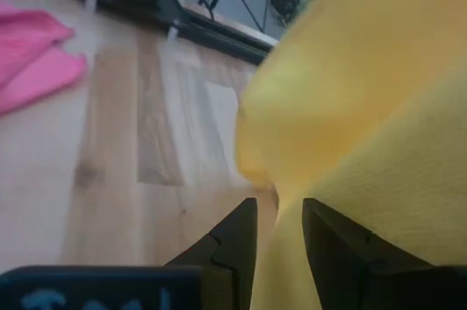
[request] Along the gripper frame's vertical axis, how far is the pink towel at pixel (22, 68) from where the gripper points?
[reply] Up 0.044 metres
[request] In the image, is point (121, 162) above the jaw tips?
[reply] Yep
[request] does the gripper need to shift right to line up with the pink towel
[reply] Nope
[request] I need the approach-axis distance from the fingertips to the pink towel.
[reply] 0.149 metres
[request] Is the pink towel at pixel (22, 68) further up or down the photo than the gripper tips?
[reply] Up
